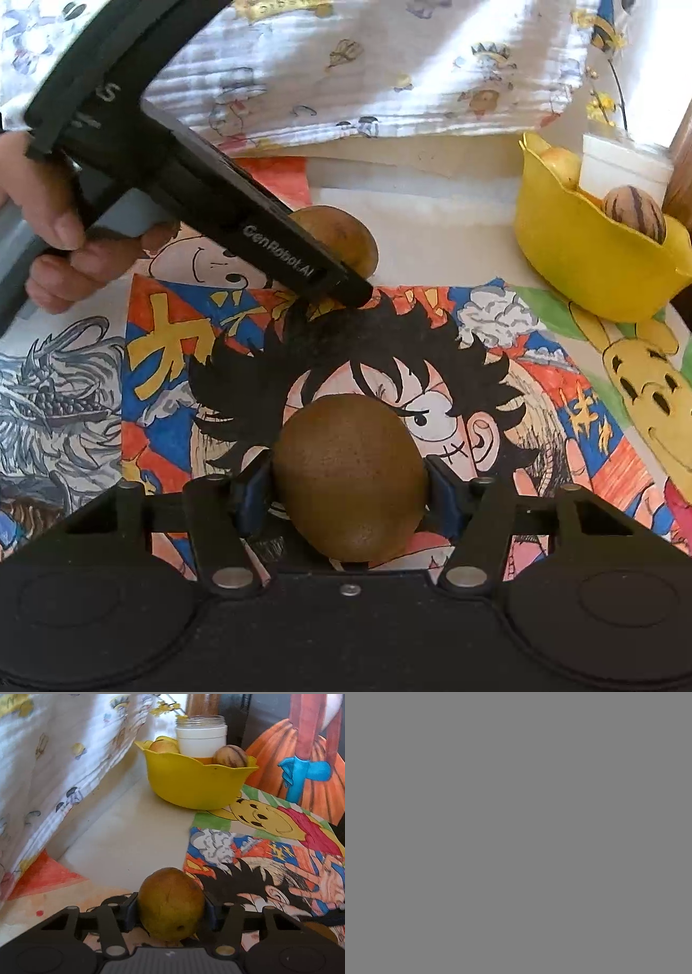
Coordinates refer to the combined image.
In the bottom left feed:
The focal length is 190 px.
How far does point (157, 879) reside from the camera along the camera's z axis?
0.399ft

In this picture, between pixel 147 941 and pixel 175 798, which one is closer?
pixel 147 941

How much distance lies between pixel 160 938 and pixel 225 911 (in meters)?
0.048

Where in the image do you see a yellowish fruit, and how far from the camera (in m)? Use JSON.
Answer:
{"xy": [164, 746], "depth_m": 0.279}

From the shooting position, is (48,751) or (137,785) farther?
(137,785)

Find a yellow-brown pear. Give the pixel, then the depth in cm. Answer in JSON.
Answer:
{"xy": [171, 903], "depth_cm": 10.7}

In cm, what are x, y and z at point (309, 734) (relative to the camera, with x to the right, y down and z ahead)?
(50.2, -38.2, 47.7)

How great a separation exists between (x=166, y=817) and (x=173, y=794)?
0.038m

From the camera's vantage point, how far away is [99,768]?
0.627ft

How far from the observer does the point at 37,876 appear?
14.9 cm

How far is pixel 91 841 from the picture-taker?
220 millimetres

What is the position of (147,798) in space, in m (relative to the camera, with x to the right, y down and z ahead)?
(-0.042, -0.062, 0.320)

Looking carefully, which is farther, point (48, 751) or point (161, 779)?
point (161, 779)

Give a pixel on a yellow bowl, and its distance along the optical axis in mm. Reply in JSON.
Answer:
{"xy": [194, 787], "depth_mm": 265}

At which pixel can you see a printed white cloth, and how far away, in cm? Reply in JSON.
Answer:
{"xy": [43, 764], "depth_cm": 11.3}

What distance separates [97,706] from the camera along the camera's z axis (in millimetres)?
154

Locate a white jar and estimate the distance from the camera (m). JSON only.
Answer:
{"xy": [202, 736], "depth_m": 0.244}

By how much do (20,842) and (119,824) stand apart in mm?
155

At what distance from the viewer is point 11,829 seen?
0.092 m

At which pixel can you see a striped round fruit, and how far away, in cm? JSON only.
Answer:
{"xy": [230, 756], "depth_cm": 23.3}

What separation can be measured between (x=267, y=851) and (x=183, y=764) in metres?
0.164

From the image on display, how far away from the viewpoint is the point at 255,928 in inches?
3.35

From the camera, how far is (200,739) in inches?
9.70
